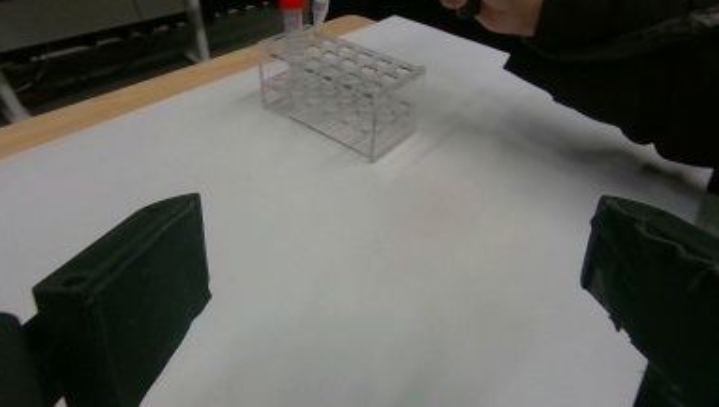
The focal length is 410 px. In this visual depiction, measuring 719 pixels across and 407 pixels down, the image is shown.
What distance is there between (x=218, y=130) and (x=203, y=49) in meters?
1.59

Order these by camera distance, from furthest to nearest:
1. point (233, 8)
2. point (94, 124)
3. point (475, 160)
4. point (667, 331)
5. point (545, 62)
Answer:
point (233, 8) > point (94, 124) > point (475, 160) > point (545, 62) > point (667, 331)

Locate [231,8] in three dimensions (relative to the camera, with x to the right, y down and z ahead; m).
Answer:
(-0.731, -1.119, 2.304)

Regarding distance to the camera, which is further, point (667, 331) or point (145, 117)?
point (145, 117)

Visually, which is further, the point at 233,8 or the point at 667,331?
the point at 233,8

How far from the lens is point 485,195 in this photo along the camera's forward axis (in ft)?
1.21

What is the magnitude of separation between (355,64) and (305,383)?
291 mm

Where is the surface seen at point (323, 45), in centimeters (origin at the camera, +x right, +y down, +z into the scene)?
(-3.7, -16.5, 42.4)

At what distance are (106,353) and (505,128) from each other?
0.45 m

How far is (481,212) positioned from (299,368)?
0.655 ft

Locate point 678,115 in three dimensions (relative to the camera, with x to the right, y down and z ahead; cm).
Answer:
(25.8, -7.1, 32.7)

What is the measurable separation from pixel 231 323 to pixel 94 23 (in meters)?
1.72

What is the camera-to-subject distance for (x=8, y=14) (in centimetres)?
132.3

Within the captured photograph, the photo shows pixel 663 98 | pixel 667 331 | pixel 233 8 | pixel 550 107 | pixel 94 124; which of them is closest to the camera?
pixel 667 331

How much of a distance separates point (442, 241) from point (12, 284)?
0.31 m

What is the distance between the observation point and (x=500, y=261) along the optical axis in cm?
31.3

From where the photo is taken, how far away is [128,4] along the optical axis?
5.090ft

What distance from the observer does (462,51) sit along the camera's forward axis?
23.91 inches

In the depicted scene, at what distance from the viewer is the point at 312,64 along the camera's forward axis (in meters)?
0.39

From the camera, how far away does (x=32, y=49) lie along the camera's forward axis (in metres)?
1.74

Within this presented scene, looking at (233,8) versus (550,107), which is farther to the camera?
(233,8)

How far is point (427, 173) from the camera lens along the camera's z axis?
38.8cm

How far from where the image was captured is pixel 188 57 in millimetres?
1883
